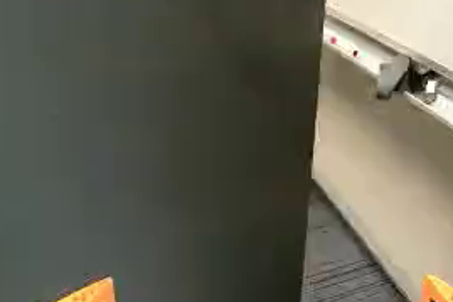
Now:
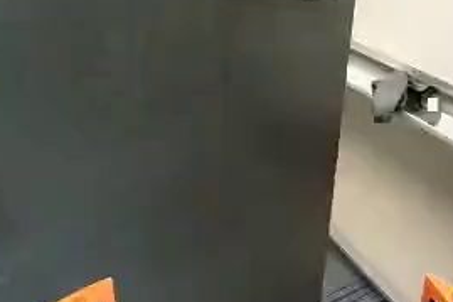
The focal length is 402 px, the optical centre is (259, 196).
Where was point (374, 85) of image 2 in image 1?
[381, 67]
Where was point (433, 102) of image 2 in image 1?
[432, 84]
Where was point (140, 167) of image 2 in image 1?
[145, 64]
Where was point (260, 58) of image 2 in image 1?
[239, 6]
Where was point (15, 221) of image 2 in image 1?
[66, 75]
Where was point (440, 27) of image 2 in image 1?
[441, 16]
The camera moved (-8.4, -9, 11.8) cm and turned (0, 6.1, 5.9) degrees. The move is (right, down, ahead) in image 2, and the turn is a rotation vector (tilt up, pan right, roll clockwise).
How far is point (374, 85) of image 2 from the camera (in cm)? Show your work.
In image 1: (381, 67)
Lens distortion: small
Without the rotation = (381, 67) rotated by (0, -6.1, -5.9) degrees = (322, 61)
Disparity in x = 322 - 374 = -52 px
Pixels from centre = 322 - 259 = 63 px
Depth = (focal length * move right - pixels from centre * move ahead) / disparity = (402 * (-8.4) - 63 * 11.8) / (-52) = (-3376.8 - 743.4) / (-52) = -4120.2 / (-52) = 79.2 cm
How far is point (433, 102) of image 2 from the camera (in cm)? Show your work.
In image 1: (432, 84)
Lens distortion: small
Without the rotation = (432, 84) rotated by (0, -6.1, -5.9) degrees = (372, 74)
Disparity in x = 372 - 433 = -61 px
Pixels from centre = 372 - 259 = 113 px
Depth = (focal length * move right - pixels from centre * move ahead) / disparity = (402 * (-8.4) - 113 * 11.8) / (-61) = (-3376.8 - 1333.4) / (-61) = -4710.2 / (-61) = 77.2 cm
